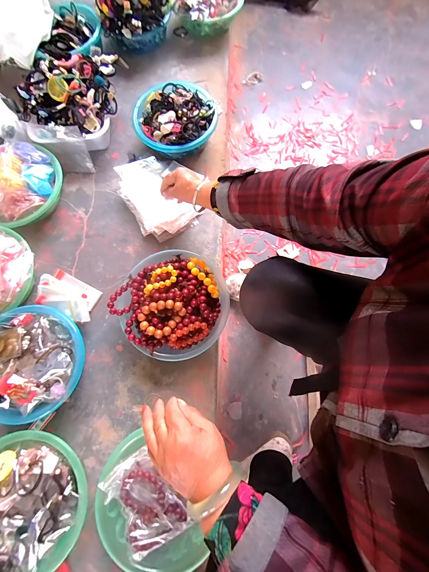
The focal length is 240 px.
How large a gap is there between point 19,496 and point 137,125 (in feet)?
2.743

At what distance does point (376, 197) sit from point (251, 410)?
26.25 inches

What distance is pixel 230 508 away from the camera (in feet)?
0.839

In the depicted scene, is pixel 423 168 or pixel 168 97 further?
pixel 168 97

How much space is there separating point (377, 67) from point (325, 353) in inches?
53.88

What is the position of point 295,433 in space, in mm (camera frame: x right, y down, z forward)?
(235, 430, 693)

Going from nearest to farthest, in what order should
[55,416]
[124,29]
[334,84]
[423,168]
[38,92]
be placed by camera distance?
[423,168], [55,416], [38,92], [124,29], [334,84]

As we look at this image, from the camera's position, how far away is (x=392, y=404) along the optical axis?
0.609 ft

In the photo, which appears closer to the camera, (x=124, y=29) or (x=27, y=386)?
(x=27, y=386)

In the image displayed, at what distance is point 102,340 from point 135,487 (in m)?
0.300

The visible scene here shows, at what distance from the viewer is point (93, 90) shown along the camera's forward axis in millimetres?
606

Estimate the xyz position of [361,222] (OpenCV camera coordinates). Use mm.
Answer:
(147, -64, 235)

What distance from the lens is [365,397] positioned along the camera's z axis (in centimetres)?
20.8

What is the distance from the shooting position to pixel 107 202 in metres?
0.659

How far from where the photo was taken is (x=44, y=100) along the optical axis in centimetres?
60.6

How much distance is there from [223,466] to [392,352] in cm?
22.4

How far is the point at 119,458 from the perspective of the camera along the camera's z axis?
45.4cm

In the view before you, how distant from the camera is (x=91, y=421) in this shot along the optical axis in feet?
1.743

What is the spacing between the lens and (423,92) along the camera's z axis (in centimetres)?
98.5

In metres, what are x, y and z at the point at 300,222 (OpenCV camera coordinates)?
(0.119, -0.088, 0.325)

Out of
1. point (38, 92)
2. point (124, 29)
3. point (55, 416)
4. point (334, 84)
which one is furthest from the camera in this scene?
point (334, 84)

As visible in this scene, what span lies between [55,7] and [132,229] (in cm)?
77.3

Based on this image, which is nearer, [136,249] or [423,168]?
[423,168]
